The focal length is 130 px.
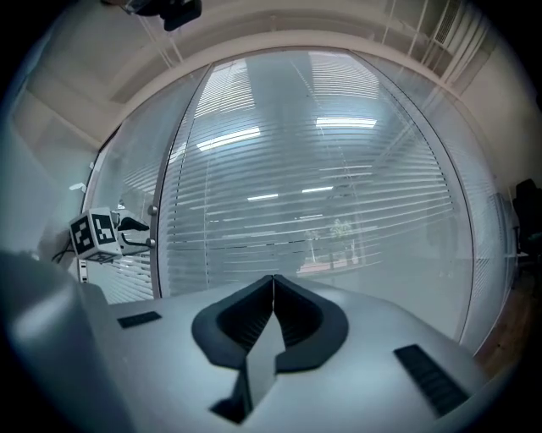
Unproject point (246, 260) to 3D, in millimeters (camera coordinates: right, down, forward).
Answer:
(-55, 103, 269)

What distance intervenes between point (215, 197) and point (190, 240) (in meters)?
0.13

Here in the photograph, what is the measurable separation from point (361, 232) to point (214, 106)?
2.186 feet

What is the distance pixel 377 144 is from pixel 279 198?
1.102 feet

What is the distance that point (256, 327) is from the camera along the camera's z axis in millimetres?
78

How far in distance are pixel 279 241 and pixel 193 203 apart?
0.25 m

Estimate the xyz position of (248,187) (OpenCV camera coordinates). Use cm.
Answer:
(-5.6, -6.5, 30.4)

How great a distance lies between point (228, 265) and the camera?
27.3cm

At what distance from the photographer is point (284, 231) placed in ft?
0.89

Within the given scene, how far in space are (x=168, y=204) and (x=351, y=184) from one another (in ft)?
1.70

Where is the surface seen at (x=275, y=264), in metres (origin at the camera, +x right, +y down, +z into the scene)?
(0.008, 0.106, 0.259)

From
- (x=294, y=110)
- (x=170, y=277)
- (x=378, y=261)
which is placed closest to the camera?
(x=378, y=261)

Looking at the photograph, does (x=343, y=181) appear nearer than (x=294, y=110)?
Yes

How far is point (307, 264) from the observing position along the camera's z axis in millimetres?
250

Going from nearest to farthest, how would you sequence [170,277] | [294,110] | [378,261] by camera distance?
1. [378,261]
2. [170,277]
3. [294,110]

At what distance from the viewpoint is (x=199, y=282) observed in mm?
273

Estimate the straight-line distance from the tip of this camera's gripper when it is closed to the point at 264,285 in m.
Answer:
0.02

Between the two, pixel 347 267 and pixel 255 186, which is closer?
pixel 347 267

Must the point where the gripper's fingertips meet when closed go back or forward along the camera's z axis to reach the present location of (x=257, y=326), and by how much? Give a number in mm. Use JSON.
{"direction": "back", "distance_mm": 27}

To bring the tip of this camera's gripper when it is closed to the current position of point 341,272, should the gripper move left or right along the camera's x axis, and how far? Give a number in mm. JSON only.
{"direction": "right", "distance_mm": 154}

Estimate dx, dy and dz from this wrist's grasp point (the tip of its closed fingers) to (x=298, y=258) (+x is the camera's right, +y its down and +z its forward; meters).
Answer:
(0.063, 0.040, 0.149)

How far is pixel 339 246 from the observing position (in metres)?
0.25

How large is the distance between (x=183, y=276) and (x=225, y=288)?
0.13 meters

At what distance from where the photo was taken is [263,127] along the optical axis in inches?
13.38

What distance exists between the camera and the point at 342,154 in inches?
11.36

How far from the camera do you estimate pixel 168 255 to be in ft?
0.98

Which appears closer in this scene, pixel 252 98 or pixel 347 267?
pixel 347 267
